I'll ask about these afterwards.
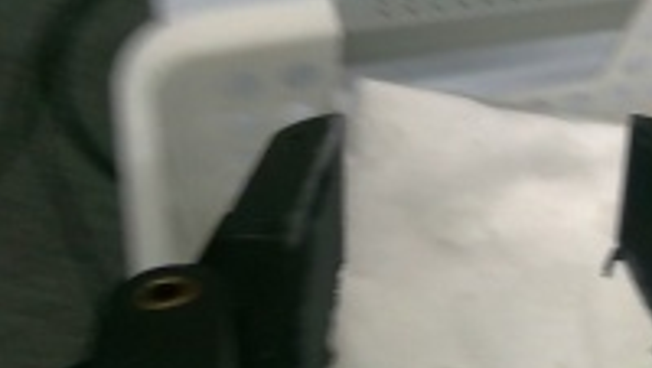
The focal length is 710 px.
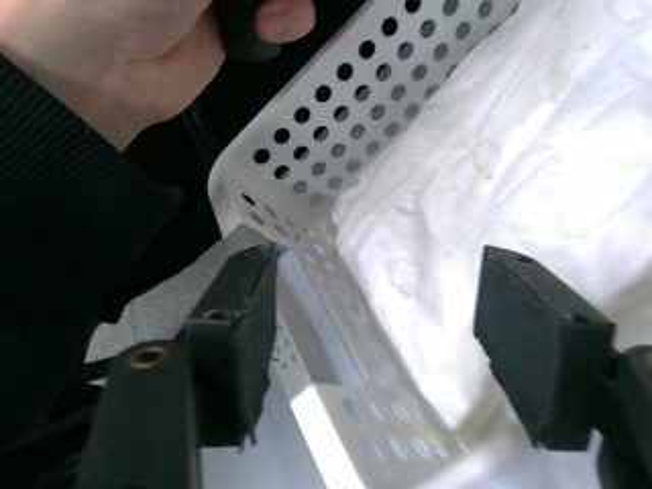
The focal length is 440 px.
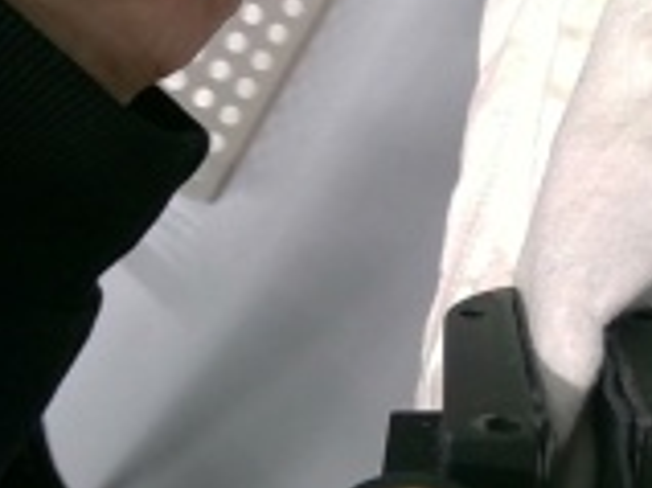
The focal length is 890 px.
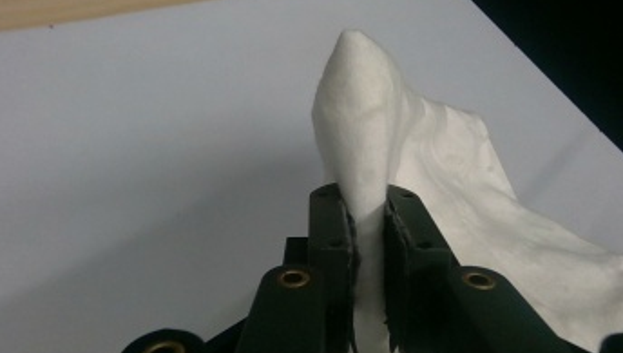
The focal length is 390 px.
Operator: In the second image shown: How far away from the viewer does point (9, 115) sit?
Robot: 13.6 cm.
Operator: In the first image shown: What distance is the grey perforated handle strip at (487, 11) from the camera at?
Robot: Its depth is about 16.3 cm.
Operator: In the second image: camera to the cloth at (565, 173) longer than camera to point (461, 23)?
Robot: no
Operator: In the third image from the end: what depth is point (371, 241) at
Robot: Roughly 20.4 cm from the viewpoint.
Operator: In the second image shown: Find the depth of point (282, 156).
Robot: The depth is 22.1 cm.
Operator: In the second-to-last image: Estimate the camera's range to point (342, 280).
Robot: Roughly 32.2 cm from the viewpoint.
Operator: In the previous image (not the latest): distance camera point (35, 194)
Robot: 21.6 cm, roughly.
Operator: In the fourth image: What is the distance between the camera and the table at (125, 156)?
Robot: Its depth is about 19.4 cm.
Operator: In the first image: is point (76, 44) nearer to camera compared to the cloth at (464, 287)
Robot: no
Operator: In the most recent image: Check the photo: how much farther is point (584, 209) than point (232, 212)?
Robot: Something like 11.4 cm.
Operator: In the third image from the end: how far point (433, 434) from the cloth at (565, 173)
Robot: That's roughly 10.6 cm.
